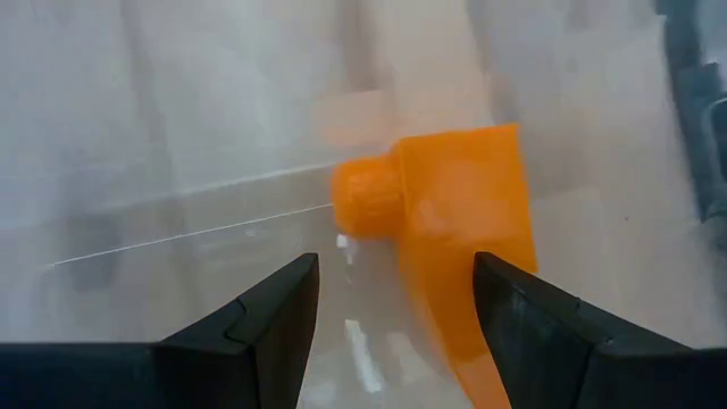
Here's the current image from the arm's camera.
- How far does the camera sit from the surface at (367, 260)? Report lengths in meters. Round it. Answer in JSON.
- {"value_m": 0.13}
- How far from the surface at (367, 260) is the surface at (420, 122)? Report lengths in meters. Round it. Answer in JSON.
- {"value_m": 0.06}
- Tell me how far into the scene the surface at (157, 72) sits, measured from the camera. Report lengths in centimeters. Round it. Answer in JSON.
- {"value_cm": 12}
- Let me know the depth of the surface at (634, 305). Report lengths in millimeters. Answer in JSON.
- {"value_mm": 153}
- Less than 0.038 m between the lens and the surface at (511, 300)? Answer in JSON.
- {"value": false}
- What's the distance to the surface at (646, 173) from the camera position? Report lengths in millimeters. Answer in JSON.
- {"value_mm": 156}
